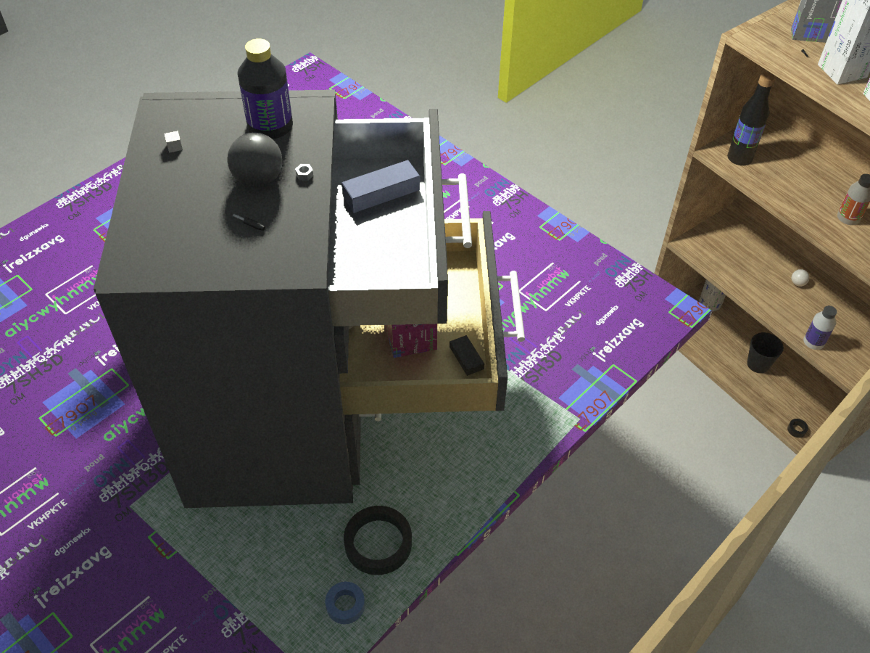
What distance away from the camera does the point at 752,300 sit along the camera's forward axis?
239.9 centimetres

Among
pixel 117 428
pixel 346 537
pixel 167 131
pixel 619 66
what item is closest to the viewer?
pixel 167 131

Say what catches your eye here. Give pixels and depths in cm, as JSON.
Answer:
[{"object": "block", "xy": [173, 141], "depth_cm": 122.2}]

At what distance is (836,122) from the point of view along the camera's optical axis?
2210 millimetres

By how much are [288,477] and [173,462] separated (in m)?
0.168

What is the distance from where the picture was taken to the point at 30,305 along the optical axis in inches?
68.37

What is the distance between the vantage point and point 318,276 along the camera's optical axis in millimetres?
1102

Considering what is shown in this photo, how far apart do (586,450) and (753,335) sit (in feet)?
2.084

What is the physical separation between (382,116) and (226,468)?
97.1 cm

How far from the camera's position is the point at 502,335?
132.5 cm

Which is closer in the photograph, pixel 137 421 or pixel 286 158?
pixel 286 158

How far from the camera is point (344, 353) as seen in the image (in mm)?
1226

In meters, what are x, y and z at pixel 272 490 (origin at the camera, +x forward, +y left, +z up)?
(1.451, 0.247, -0.249)

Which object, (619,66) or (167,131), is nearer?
(167,131)

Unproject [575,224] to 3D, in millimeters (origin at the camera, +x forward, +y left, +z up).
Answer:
(1877, -276, 201)

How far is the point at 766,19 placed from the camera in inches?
81.46

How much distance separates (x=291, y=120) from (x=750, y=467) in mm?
1706

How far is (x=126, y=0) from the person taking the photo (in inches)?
148.66
